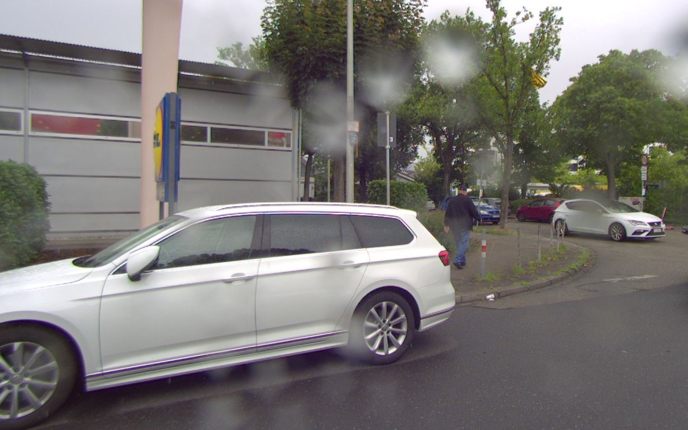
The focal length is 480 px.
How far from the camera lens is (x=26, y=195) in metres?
8.44

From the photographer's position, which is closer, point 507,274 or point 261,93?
point 507,274

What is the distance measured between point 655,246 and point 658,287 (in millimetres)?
6648

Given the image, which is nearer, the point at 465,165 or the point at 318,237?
the point at 318,237

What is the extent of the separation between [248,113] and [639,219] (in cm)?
1373

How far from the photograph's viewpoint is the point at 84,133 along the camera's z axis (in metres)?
13.9

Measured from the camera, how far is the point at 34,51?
42.9ft

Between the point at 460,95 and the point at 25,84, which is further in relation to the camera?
the point at 460,95

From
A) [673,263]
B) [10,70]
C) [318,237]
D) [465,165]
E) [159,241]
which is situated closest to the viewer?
[159,241]

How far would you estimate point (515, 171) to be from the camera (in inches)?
1476

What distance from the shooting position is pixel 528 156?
3565 centimetres

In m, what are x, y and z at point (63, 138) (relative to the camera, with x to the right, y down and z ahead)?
(-7.76, -2.04, 13.72)

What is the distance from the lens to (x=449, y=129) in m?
36.8

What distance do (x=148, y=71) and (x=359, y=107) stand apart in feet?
14.6

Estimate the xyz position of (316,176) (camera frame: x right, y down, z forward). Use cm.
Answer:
(-368, -509, 6495)

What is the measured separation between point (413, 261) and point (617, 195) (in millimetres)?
28034

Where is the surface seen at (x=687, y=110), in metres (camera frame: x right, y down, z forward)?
(17.37, -5.06, 22.81)

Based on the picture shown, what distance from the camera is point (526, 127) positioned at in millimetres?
34096

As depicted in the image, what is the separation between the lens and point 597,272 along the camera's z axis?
9106 millimetres

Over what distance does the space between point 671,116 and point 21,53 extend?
2443 cm

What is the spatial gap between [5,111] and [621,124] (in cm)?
2309

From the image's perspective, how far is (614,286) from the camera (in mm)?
7608

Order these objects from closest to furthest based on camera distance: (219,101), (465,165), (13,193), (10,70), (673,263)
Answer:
1. (13,193)
2. (673,263)
3. (10,70)
4. (219,101)
5. (465,165)
